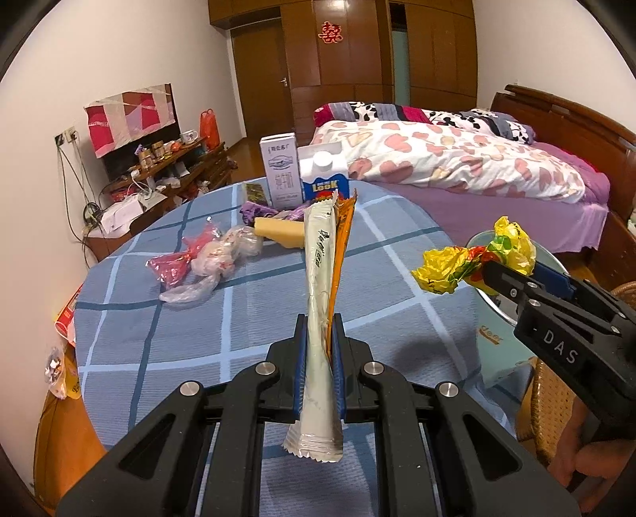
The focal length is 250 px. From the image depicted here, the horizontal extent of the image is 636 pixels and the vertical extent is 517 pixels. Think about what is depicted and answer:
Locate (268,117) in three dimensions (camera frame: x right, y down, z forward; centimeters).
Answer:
(-80.0, -230.7, 340.2)

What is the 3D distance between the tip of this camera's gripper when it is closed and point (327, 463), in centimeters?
11.1

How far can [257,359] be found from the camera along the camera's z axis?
21.7cm

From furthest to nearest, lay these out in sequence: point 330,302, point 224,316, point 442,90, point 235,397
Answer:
point 442,90, point 224,316, point 330,302, point 235,397

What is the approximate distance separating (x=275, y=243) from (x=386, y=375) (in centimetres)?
29.9

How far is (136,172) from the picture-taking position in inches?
43.35

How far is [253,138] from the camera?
3.682 m

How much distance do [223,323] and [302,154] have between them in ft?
0.870

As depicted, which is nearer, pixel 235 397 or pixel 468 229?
pixel 235 397

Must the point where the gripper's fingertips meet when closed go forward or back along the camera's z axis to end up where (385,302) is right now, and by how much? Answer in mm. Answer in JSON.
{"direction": "forward", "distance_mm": 118}

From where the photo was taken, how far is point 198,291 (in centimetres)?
27.6

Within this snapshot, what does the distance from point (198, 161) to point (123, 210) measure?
96.5 cm

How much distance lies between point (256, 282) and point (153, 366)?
0.164 m

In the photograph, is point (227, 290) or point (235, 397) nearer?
point (235, 397)

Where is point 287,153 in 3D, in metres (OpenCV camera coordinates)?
(-0.048, -0.169, 0.359)

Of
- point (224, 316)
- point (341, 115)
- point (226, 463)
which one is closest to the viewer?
point (226, 463)

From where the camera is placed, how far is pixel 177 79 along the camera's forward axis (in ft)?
5.436

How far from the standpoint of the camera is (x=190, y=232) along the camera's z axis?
0.405 metres

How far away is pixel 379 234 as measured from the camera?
33.9 cm

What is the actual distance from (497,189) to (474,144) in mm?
376

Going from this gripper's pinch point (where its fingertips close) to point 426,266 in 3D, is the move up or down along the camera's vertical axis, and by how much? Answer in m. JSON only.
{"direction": "up", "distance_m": 0.031}

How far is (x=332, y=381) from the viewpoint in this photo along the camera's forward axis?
0.091 meters

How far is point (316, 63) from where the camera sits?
7.928 ft

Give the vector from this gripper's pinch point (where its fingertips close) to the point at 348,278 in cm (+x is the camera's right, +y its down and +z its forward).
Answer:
(3.6, -1.4, 15.6)

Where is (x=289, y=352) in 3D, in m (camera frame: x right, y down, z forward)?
(-0.011, 0.034, 0.088)

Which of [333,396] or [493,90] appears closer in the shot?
[333,396]

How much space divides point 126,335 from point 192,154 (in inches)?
73.66
